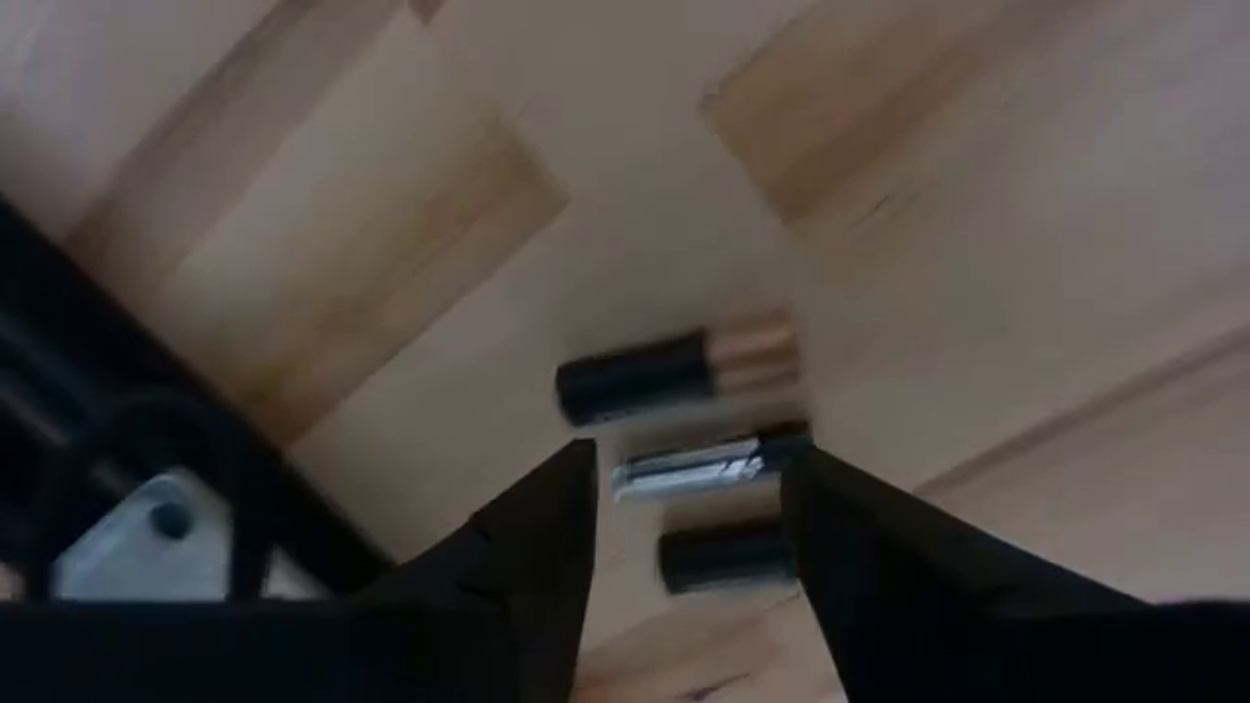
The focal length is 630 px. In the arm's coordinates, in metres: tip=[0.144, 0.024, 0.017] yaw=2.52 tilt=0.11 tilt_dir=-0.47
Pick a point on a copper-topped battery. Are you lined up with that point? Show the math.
Copper-topped battery: at (723, 360)
Going straight down, the gripper lands at: (691, 401)
Gap right in the image ≈ 0.006 m
Gap up in the image ≈ 0.012 m
Image right, in the arm's axes = (cos(yaw), sin(yaw)) = (cos(2.52), sin(2.52)) = (-0.813, 0.582)
Image up, in the arm's axes = (-sin(yaw), cos(yaw)) = (-0.582, -0.813)
Move = gap right × image right + gap up × image up = 0.006 × (-0.813, 0.582) + 0.012 × (-0.582, -0.813) = (-0.012, -0.006) m
Goal = tip + move = (0.144, 0.024) + (-0.012, -0.006) = (0.132, 0.018) m
Length of the move = √((-0.012)² + (-0.006)²) = 0.013 m
Lined up (within 0.02 m)? 0.013 < 0.02, so yes
